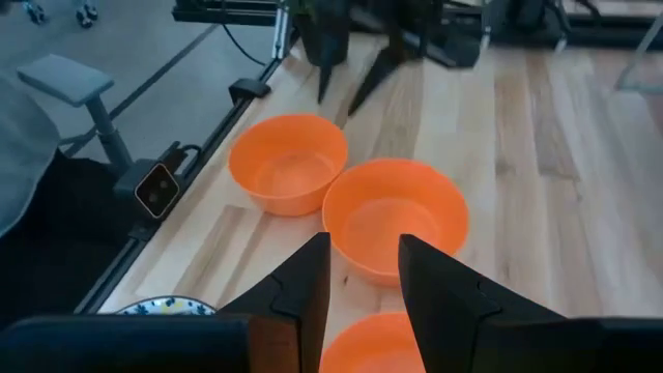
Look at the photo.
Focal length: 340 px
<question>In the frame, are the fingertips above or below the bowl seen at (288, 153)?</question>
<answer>below</answer>
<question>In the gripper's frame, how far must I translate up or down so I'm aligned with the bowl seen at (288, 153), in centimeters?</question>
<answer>down: 4.2</answer>
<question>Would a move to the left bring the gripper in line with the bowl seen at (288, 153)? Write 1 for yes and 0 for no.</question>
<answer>1</answer>
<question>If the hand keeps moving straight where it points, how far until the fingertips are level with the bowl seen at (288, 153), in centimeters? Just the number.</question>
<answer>28.4</answer>
